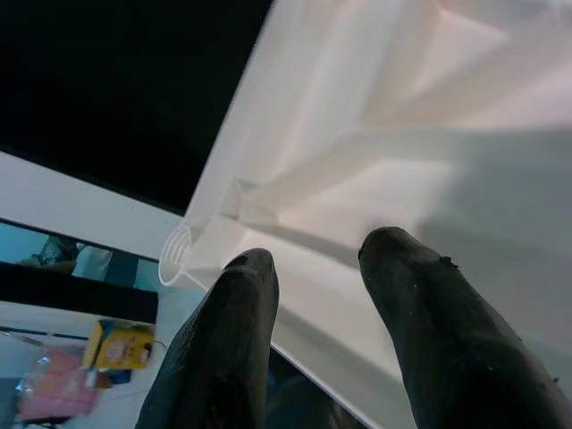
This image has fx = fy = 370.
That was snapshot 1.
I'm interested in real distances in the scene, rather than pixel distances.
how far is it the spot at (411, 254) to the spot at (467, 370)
2.6 centimetres
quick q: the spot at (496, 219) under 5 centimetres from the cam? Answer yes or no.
No
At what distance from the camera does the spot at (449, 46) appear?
16.0 centimetres
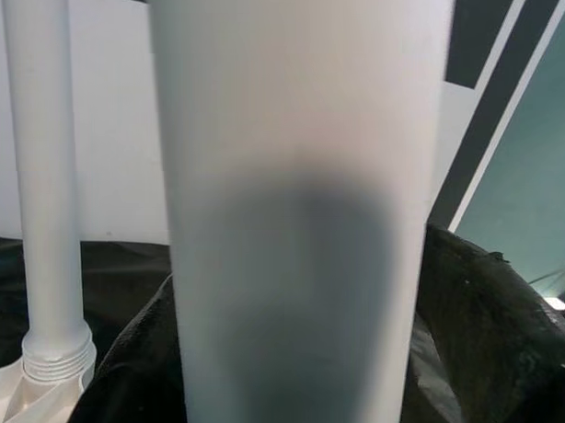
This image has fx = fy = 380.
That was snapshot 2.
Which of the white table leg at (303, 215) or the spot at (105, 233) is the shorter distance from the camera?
The white table leg at (303, 215)
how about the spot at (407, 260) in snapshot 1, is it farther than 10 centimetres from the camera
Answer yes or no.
No
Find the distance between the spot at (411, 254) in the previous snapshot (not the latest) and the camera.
7.8 centimetres
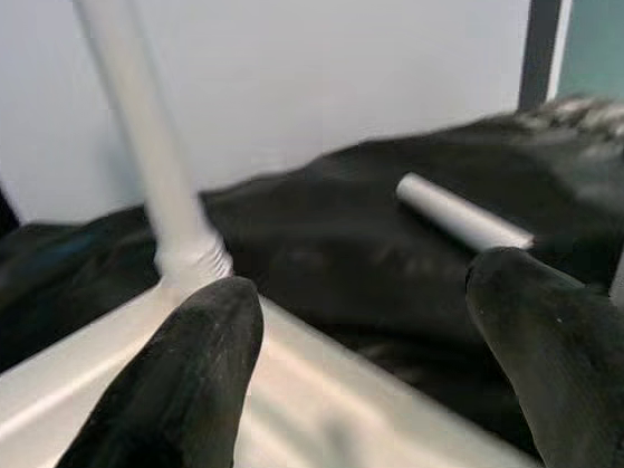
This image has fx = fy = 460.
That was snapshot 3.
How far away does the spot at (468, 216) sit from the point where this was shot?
34.4 centimetres
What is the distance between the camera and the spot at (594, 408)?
6.0 centimetres
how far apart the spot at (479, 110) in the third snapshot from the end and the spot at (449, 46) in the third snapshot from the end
3.9 centimetres
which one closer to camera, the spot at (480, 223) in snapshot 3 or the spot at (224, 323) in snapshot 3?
The spot at (224, 323) in snapshot 3
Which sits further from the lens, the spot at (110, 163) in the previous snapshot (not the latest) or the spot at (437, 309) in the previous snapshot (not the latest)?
The spot at (110, 163) in the previous snapshot (not the latest)
